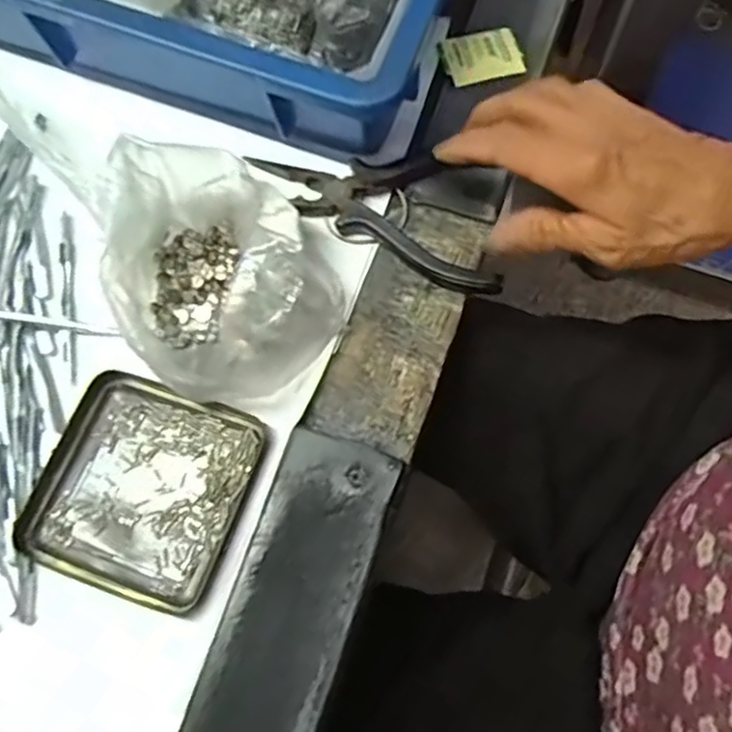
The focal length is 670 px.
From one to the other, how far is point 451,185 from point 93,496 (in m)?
0.25

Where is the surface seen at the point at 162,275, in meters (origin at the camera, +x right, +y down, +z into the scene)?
(-0.110, -0.049, 0.362)

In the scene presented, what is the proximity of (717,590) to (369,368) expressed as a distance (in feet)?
0.60

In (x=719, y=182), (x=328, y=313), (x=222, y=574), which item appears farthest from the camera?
(x=328, y=313)

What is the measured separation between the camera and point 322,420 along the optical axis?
1.102 feet

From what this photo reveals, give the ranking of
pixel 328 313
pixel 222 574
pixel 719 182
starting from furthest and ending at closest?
pixel 328 313, pixel 222 574, pixel 719 182

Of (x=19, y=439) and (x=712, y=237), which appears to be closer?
(x=712, y=237)

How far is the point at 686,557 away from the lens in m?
0.29

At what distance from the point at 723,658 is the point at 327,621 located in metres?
0.16

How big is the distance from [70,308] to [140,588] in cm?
15.4

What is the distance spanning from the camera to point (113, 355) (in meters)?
0.34

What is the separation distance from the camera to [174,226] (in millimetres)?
362

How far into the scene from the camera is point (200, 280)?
0.36 m

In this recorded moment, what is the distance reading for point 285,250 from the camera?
0.34 meters

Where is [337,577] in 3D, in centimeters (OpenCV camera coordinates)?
(-1.3, 9.4, 29.8)

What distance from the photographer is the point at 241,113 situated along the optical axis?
0.40 meters

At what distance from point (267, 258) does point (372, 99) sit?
0.301 feet

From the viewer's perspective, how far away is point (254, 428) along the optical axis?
33.2 centimetres

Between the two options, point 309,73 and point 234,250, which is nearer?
point 309,73

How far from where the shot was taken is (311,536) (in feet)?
1.00

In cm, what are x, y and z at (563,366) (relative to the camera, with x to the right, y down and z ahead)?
(12.0, 0.0, 40.7)

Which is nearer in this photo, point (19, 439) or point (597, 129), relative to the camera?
point (597, 129)

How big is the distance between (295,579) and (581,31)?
125.5 centimetres
